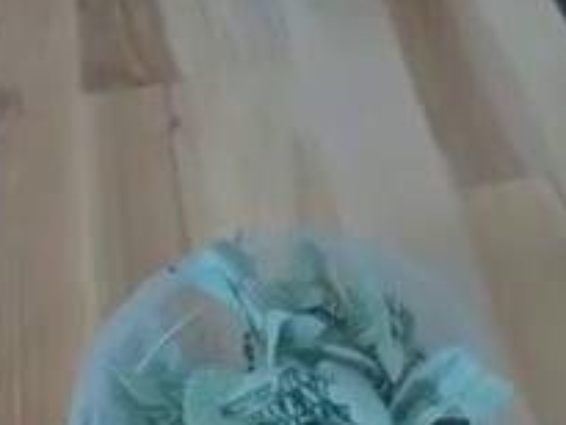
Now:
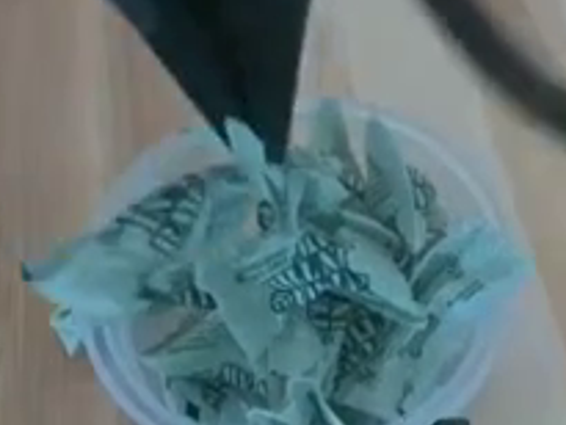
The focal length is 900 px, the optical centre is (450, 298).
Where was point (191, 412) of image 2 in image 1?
out of view
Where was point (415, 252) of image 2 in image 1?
[394, 379]
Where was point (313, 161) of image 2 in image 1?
[291, 296]
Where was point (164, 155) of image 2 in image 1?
[150, 296]
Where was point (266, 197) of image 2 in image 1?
[249, 329]
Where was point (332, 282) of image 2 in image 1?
[315, 414]
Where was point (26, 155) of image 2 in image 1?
[22, 287]
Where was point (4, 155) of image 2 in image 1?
[1, 288]
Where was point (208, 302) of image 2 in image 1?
out of view
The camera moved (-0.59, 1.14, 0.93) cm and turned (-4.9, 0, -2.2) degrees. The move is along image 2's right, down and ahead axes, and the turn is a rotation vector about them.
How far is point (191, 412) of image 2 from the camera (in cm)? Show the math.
Match in image 1: out of view, so can't triangulate
Depth ≈ 21.5 cm
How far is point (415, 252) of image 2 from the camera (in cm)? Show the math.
Match in image 1: (394, 379)
Lens distortion: small
Corrected for the turn = (394, 379) rotated by (4.9, 0, 2.2) degrees = (393, 300)
Shift in y = 300 − 252 = 48 px
Pixels from centre = 300 − 298 = 2 px
Depth = (focal length × move down − pixels from centre × move ahead) ÷ shift = (900 × 1.14 − 2 × 0.93) ÷ 48 = (1026 − 1.86) ÷ 48 = 1024.14 ÷ 48 = 21.3 cm
